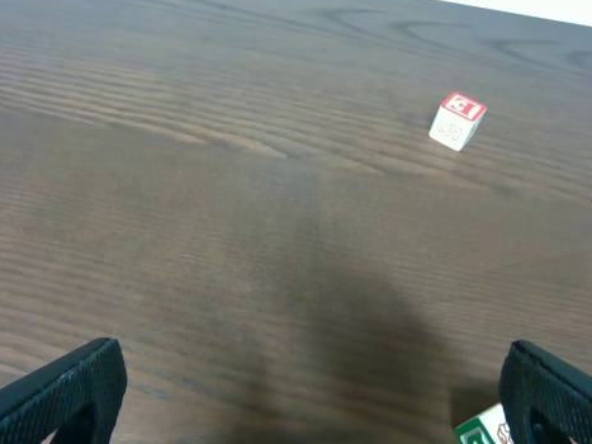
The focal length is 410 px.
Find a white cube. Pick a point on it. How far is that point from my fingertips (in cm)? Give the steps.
Where the fingertips would meet: pixel (306, 362), depth ≈ 9.5 cm
White cube: pixel (460, 113), depth ≈ 32.2 cm
Forward = object depth − fingertip depth = 32.2 − 9.5 = 22.7 cm
Right of the fingertips ≈ 11.9 cm
Down from the fingertips ≈ -11.4 cm
Straight-line distance = √(forward² + right² + down²) = √(22.7² + 11.9² + (-11.4)²) = 28.1 cm
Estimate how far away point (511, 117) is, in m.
0.380
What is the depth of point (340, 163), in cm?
31.5
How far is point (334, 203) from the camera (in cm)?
28.8
